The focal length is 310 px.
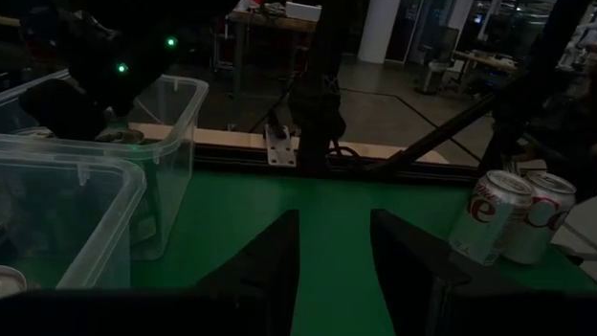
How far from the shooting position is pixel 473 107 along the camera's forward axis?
1.809 feet

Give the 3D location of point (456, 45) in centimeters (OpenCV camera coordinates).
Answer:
(253.9, -196.5, 490.7)

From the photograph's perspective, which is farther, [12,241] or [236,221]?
[236,221]

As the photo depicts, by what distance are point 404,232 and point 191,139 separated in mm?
422

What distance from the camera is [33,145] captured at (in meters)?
0.244

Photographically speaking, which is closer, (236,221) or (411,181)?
(236,221)

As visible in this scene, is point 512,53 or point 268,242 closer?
point 268,242

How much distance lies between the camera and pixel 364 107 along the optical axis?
12.587ft

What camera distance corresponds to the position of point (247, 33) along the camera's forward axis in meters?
2.456

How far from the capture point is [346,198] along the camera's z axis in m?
0.521

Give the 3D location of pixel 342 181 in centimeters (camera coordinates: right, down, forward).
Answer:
(8.2, 2.5, 57.3)

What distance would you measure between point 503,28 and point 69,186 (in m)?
5.794

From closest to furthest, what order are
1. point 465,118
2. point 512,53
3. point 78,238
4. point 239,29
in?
point 78,238 < point 465,118 < point 239,29 < point 512,53

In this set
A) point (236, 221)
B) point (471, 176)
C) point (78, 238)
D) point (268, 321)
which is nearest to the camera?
point (268, 321)

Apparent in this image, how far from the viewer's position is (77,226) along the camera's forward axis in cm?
28.0

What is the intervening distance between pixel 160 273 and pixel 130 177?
0.155 metres

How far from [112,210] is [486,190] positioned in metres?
0.399

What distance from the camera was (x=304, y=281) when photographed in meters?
0.352

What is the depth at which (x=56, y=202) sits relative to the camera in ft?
0.857

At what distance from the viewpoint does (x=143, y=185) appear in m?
0.225

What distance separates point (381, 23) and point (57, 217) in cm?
552.8

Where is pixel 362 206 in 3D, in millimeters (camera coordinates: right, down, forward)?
(104, 63, 507)

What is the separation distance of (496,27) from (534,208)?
17.916 ft
